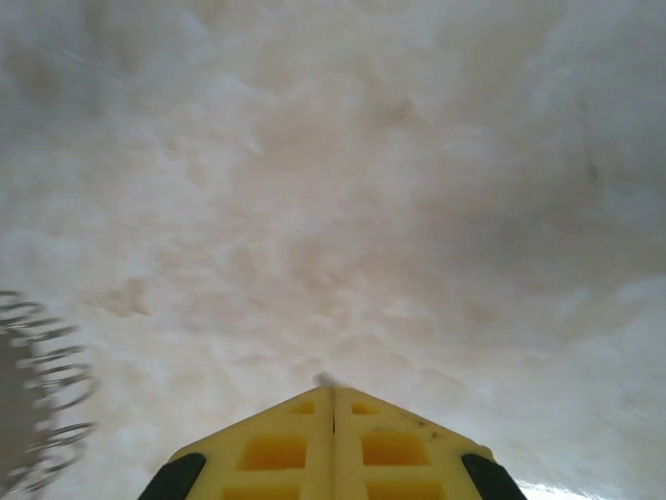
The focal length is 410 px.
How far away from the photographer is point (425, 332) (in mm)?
178

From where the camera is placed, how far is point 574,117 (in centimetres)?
15.0

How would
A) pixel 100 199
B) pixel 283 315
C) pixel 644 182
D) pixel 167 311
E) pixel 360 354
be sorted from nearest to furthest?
pixel 644 182 → pixel 360 354 → pixel 283 315 → pixel 167 311 → pixel 100 199

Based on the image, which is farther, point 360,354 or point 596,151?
point 360,354

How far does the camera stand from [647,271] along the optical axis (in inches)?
5.47

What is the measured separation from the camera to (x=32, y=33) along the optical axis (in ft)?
1.166

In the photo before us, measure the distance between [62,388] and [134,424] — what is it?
0.094 m

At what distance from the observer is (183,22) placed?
0.258 meters

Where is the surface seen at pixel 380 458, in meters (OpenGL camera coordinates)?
(0.008, -0.036, -0.073)

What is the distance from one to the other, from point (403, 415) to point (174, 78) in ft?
0.857

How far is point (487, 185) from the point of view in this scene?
16.6cm

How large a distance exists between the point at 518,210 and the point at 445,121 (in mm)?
49

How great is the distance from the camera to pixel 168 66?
0.869 ft

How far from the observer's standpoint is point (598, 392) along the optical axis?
0.477 ft

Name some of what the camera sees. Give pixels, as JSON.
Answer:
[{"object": "blurred keyring", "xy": [42, 406]}]

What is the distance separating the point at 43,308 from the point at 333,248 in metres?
0.287

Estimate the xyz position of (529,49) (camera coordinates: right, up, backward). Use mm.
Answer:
(76, 80, -158)

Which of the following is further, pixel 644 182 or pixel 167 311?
pixel 167 311
